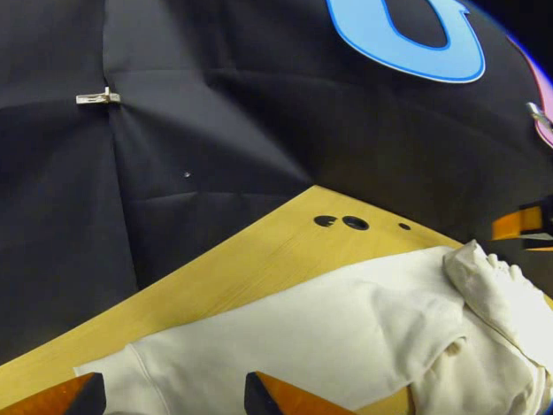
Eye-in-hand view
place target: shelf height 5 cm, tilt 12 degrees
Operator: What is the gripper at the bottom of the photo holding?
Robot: Nothing that can be seen
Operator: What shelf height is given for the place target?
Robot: 5 cm
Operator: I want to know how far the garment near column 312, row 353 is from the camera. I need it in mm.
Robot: 244 mm
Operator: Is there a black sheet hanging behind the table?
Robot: Yes, a black sheet hangs behind the table.
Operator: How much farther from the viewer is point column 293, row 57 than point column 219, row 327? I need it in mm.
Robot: 251 mm
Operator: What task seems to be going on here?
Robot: The robot seems to be handling or folding a piece of fabric on a table.
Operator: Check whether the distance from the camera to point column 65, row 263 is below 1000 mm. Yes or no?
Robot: yes
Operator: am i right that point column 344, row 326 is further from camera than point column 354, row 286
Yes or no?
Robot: no
